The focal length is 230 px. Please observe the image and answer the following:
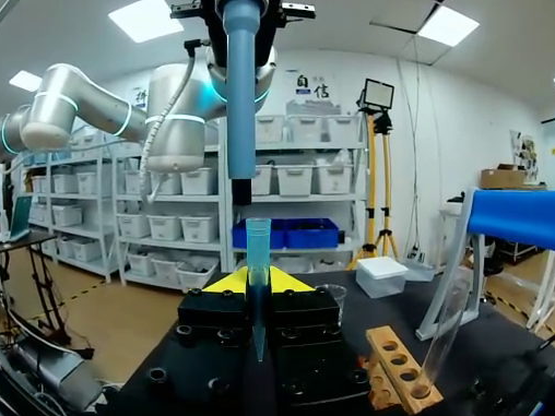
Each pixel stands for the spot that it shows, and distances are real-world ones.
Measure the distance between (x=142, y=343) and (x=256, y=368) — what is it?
1391 millimetres

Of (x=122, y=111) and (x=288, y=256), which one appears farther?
(x=288, y=256)

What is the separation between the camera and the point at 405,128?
2.275 meters

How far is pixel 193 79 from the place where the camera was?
0.994ft

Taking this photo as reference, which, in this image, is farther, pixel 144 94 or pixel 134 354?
pixel 144 94

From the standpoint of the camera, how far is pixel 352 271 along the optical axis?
70.5 cm

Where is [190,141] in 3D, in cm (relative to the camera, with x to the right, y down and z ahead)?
(-12.9, -9.8, 31.7)

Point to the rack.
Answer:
[404,367]

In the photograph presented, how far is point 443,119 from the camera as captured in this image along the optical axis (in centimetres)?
225.1

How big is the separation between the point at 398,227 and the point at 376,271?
2161 mm

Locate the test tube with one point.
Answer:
(448, 334)

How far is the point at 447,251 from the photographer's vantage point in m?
2.318

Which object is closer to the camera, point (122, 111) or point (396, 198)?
point (122, 111)

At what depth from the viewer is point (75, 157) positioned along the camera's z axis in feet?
6.341

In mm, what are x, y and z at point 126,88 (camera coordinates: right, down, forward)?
(-2015, -1556, 2288)

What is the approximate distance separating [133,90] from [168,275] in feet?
7.737

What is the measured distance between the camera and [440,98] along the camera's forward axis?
7.296 ft

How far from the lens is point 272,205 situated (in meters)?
2.382

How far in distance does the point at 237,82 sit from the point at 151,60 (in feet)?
10.203
